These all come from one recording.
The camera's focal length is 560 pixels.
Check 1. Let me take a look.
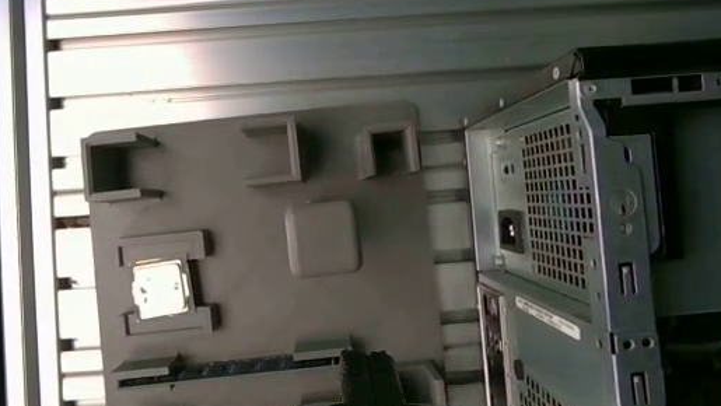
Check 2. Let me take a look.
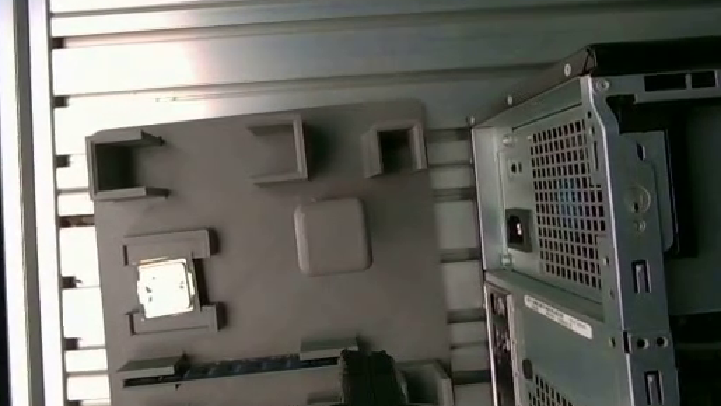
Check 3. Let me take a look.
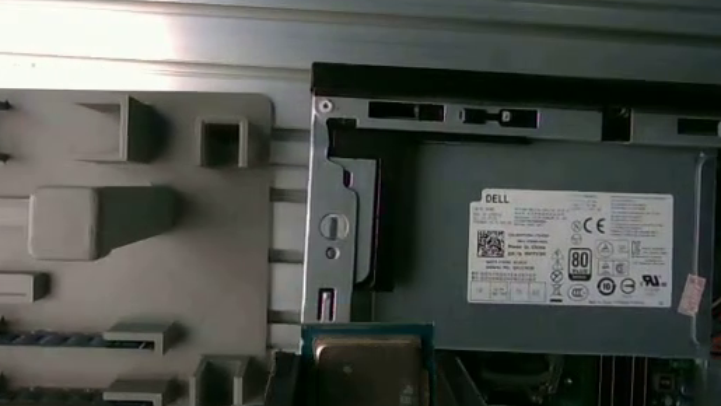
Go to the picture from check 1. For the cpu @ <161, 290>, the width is 36 mm.
